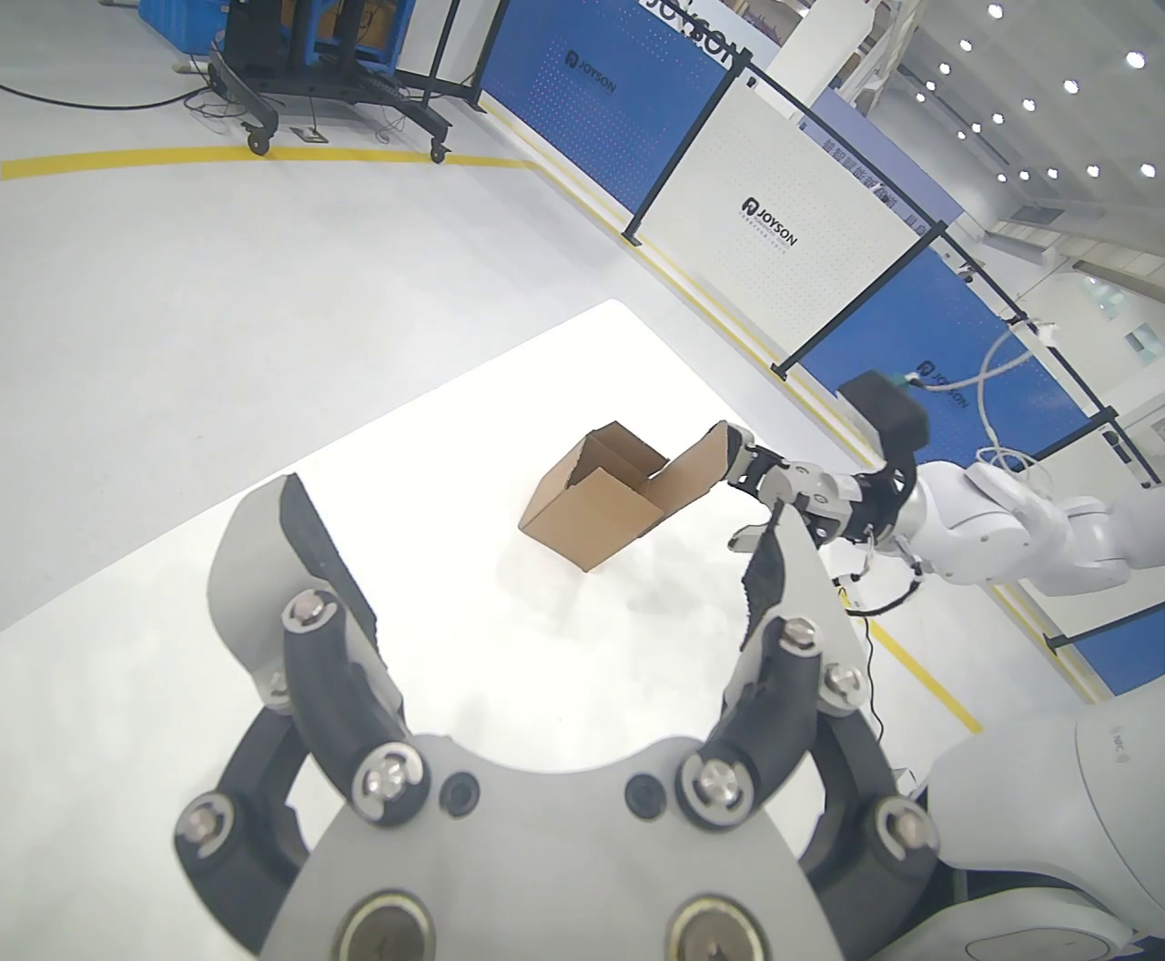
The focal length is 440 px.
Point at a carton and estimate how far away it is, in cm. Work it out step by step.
Position in the image: (595, 509)
Opposite edges: (593, 431), (657, 526)
Size in the image = √((657 - 593)² + (526 - 431)²) = 115 px
Real size ≈ 10.4 cm
Distance from the camera = focal length · real size / size in the image = 440 · 10.4 / 115 = 39.8 cm
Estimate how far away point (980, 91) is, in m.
3.294
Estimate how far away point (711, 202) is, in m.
2.704
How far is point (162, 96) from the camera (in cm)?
143.3
